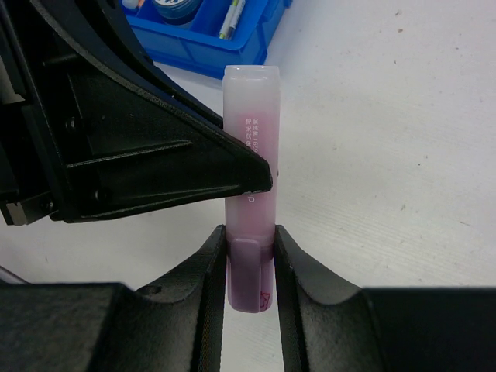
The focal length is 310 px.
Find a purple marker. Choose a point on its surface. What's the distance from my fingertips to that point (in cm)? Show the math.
Where the fingertips would meet: at (251, 227), depth: about 14.9 cm
Purple marker: at (252, 93), depth: about 11.8 cm
Forward = object depth - fingertip depth = 11.8 - 14.9 = -3.1 cm
Right of the fingertips: about 0.1 cm
Down from the fingertips: about -5.5 cm
Straight-line distance = sqrt(forward^2 + right^2 + down^2) = sqrt((-3.1)^2 + 0.1^2 + (-5.5)^2) = 6.3 cm
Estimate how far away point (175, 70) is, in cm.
44.1
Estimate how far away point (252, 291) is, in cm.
13.8
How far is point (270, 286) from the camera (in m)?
0.142
